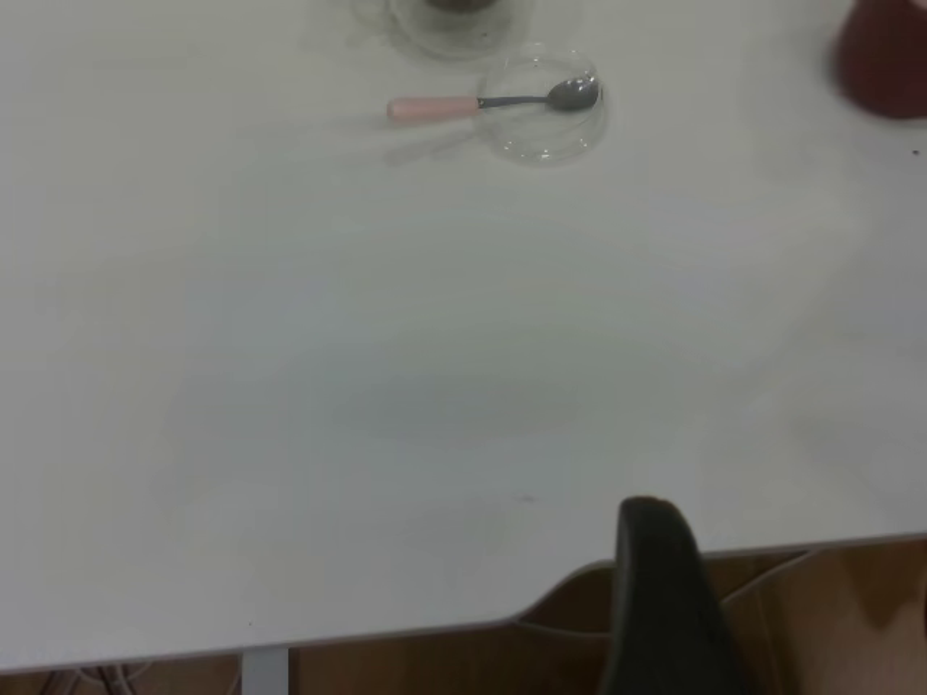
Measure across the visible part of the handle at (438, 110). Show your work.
Physical size ≈ 5.8 cm
Edges: (387, 110), (477, 110)
Apparent size = 477 - 387 = 90 px
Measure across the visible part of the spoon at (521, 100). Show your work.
Physical size ≈ 13.8 cm
Edges: (389, 116), (599, 91)
Apparent size = sqrt((599 - 389)^2 + (116 - 91)^2) = 211 px
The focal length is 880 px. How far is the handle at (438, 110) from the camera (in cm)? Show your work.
Distance from the camera = focal length * physical size / apparent size = 880 * 5.8 / 90 = 56.7 cm
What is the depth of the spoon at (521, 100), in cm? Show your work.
Distance from the camera = focal length * physical size / apparent size = 880 * 13.8 / 211 = 57.6 cm
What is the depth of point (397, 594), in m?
0.456
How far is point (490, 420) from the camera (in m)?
0.495
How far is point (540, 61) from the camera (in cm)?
59.8
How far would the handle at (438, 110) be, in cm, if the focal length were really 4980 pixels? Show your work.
Distance from the camera = focal length * physical size / apparent size = 4980 * 5.8 / 90 = 320.9 cm
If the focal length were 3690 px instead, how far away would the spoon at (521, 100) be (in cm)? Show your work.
Distance from the camera = focal length * physical size / apparent size = 3690 * 13.8 / 211 = 241.3 cm
